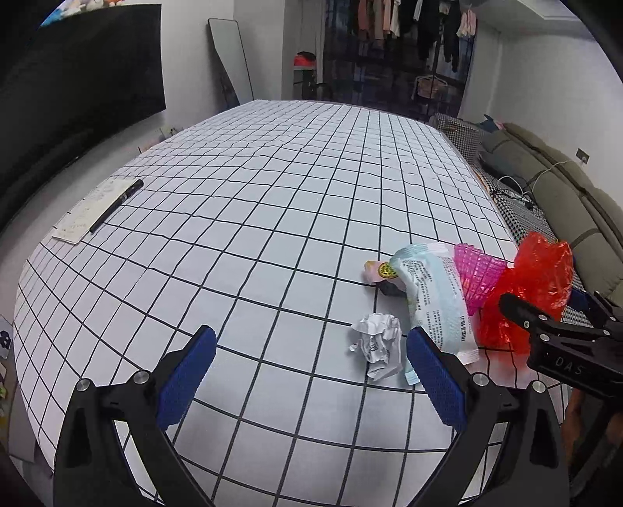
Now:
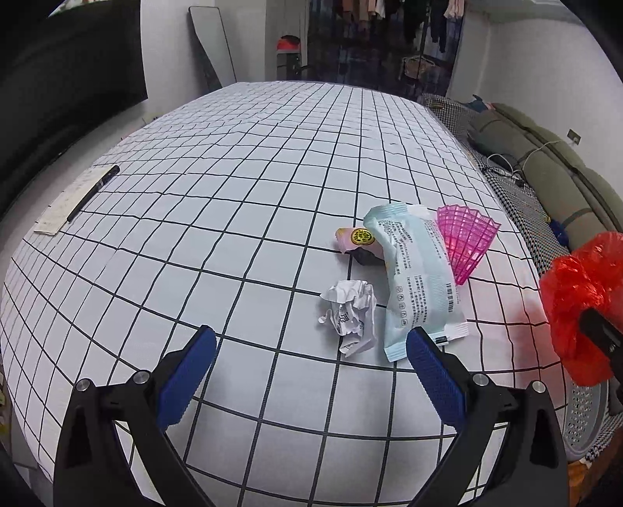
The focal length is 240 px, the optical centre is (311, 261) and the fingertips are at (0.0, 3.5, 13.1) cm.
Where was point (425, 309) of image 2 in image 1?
[441, 339]
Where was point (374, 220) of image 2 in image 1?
[399, 261]
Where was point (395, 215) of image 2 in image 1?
[416, 255]
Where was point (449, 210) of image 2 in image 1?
[465, 251]
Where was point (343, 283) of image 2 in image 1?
[373, 317]
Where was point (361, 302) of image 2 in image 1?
[389, 334]
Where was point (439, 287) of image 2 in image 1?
[454, 320]
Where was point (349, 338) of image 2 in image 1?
[376, 364]
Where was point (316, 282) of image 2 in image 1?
[346, 313]
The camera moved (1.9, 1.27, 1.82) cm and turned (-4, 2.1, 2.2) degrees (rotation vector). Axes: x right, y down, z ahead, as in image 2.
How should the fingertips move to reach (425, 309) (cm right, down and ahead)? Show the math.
Same point in image 1: (441, 339)
Lens distortion: too large to triangulate
Estimated depth ≈ 13.6 cm
Right of the camera ≈ 7.1 cm
Down from the camera ≈ 3.0 cm
Offset = (right, down, depth) − fingertips = (7.1, 3.0, 13.6) − (0.0, 3.5, 13.1) = (7.1, -0.5, 0.5) cm
Between the fingers? no
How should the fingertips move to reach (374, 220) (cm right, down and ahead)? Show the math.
Same point in image 1: (399, 261)
Lens distortion: small
Without the rotation = (399, 261) rotated by (4, -2.1, -2.2) degrees = (389, 241)
Disparity in y = 241 − 220 = 21 px
Pixels from centre = 241 − 261 = -20 px
Depth = (focal length × move down − pixels from centre × move ahead) / disparity = (240 × 1.27 − (-20) × 1.82) / 21 = (304.8 − (-36.4)) / 21 = 341.2 / 21 = 16.2 cm
Right of the camera ≈ 4.4 cm
Down from the camera ≈ -2.9 cm
Offset = (right, down, depth) − fingertips = (4.4, -2.9, 16.2) − (0.0, 3.5, 13.1) = (4.4, -6.4, 3.1) cm
Between the fingers? no
